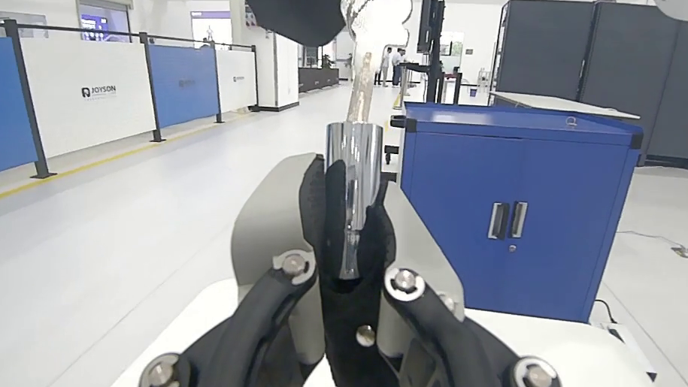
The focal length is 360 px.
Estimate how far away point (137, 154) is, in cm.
357.7
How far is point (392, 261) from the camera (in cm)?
9.5
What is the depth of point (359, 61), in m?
0.128
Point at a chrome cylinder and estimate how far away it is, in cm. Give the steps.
Pixel: (354, 144)
Edge pixels: (347, 279), (355, 123)
Size in pixels = sqrt((355 - 347)^2 + (279 - 123)^2) = 156 px
Actual size: about 4.9 cm
Distance = focal length * actual size / size in pixels = 360 * 4.9 / 156 = 11.3 cm
